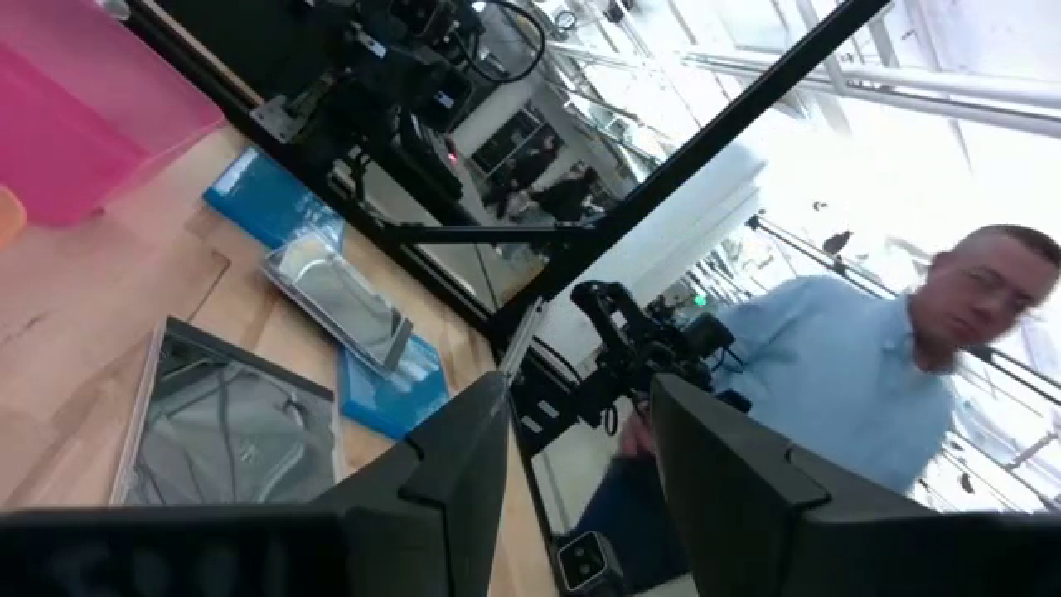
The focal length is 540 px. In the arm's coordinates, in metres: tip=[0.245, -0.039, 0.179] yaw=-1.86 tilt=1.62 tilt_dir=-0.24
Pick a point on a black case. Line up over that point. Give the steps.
Black case: pixel (218, 417)
Going straight down, the gripper lands: below the picture
Offset right in the picture ≈ -0.055 m
Offset up in the picture ≈ 0.192 m
Picture right, in the arm's axes = (cos(yaw), sin(yaw)) = (cos(-1.86), sin(-1.86)) = (-0.285, -0.958)
Picture up, in the arm's axes = (-sin(yaw), cos(yaw)) = (0.958, -0.285)
Move = offset right × picture right + offset up × picture up = -0.055 × (-0.285, -0.958) + 0.192 × (0.958, -0.285) = (0.200, -0.002) m
Target = tip + move = (0.245, -0.039) + (0.200, -0.002) = (0.445, -0.041) m
Length of the move = √(0.200² + (-0.002)²) = 0.200 m
Lined up before the move (within 0.02 m)? 0.200 ≥ 0.02, so no
